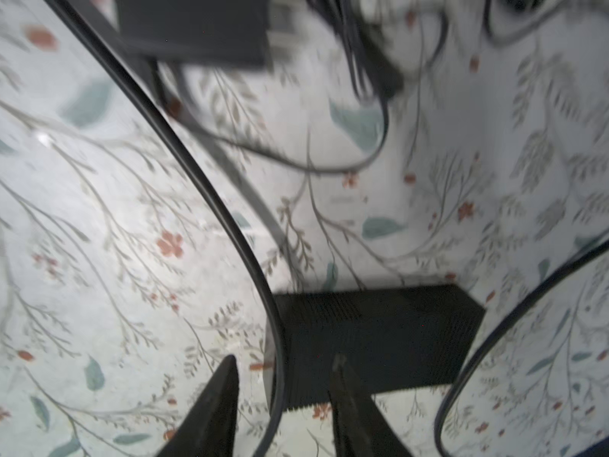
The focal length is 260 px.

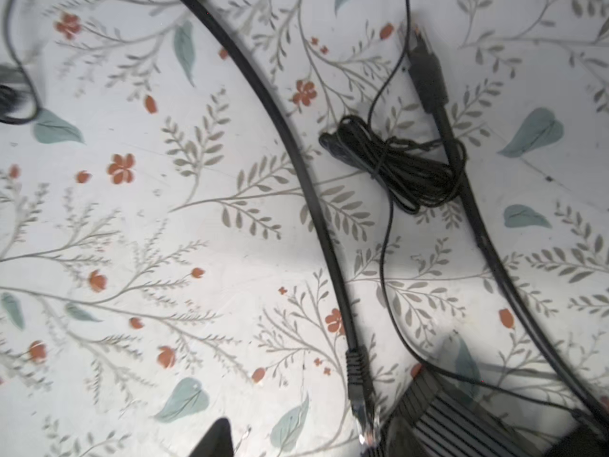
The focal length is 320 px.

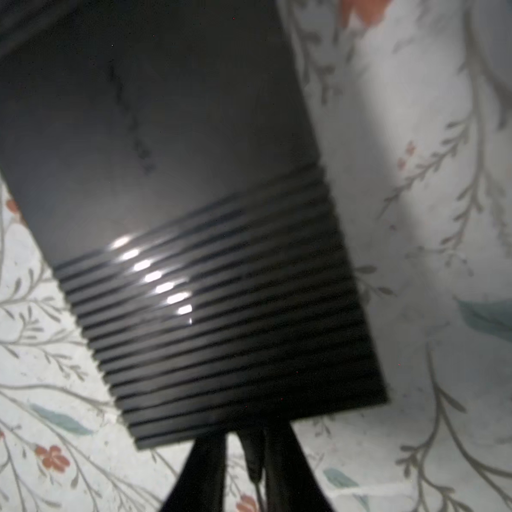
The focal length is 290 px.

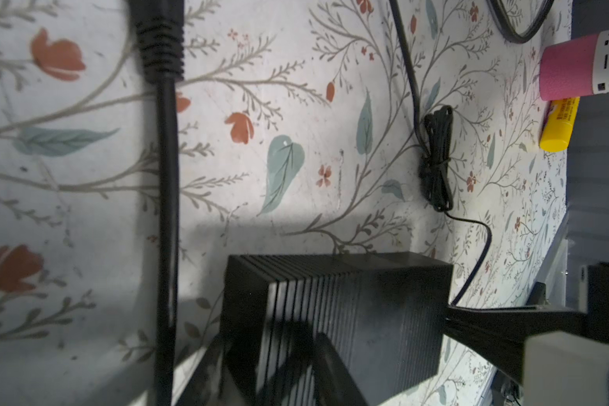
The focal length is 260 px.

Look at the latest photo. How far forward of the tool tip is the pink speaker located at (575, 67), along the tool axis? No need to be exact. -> Approximately 0.26 m.
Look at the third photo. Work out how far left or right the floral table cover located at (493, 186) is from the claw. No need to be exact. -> 0.06 m to the right.
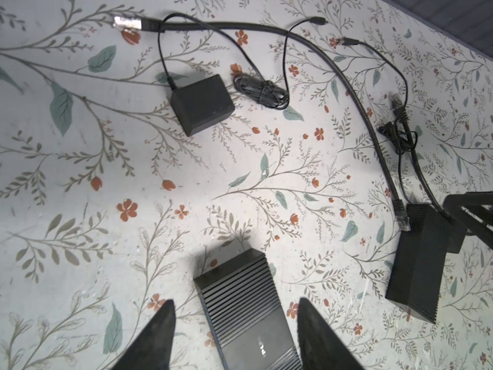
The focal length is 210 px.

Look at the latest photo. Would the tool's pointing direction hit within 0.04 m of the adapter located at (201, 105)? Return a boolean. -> False
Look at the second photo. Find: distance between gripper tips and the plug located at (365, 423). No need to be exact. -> Approximately 0.07 m.
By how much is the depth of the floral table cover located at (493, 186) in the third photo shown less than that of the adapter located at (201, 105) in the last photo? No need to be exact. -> 0.12 m.
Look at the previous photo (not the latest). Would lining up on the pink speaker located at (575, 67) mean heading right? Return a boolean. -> True
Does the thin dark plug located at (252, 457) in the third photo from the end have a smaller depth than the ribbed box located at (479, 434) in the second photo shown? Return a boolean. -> True
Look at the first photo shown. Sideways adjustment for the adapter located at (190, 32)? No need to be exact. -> 0.03 m to the left.
